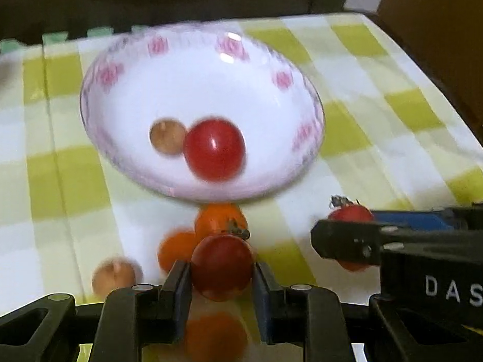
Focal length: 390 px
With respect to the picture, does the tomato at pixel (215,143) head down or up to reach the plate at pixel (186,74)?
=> up
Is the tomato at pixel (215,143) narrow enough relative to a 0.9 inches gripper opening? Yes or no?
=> no
